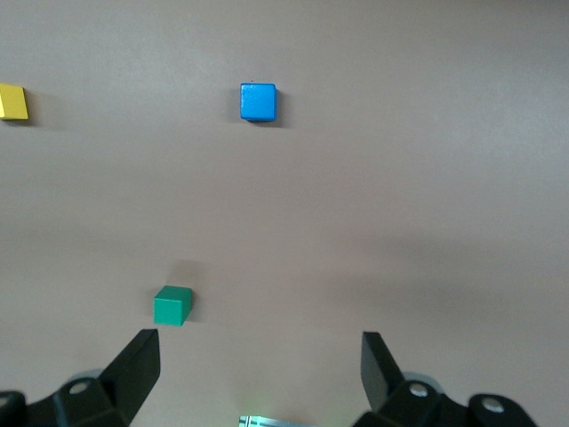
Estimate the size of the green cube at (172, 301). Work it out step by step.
Physical size ≈ 6.5 cm
Endpoints: (170, 325), (174, 287)
Size in pixels = √((174 − 170)² + (325 − 287)²) = 38 px
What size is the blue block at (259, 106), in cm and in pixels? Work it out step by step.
Physical size ≈ 5.3 cm
Endpoints: (259, 83), (259, 121)
Size in pixels = 121 − 83 = 38 px
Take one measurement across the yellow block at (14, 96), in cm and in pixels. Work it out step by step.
Physical size ≈ 5.1 cm
Endpoints: (14, 85), (14, 118)
Size in pixels = 118 − 85 = 33 px
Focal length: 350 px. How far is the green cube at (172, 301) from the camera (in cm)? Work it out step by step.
Depth = focal length × physical size ÷ size in pixels = 350 × 6.5 ÷ 38 = 59.9 cm
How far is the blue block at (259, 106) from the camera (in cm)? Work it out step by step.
Depth = focal length × physical size ÷ size in pixels = 350 × 5.3 ÷ 38 = 48.8 cm
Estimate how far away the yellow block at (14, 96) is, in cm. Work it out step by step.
Depth = focal length × physical size ÷ size in pixels = 350 × 5.1 ÷ 33 = 54.1 cm
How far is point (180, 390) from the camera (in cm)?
66.8
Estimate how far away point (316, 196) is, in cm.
57.3
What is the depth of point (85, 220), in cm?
59.7
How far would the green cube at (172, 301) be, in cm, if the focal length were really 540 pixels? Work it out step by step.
Depth = focal length × physical size ÷ size in pixels = 540 × 6.5 ÷ 38 = 92.4 cm
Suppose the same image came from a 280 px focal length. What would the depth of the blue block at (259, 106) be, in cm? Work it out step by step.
Depth = focal length × physical size ÷ size in pixels = 280 × 5.3 ÷ 38 = 39.1 cm
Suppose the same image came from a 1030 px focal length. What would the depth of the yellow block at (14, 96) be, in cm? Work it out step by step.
Depth = focal length × physical size ÷ size in pixels = 1030 × 5.1 ÷ 33 = 159.2 cm
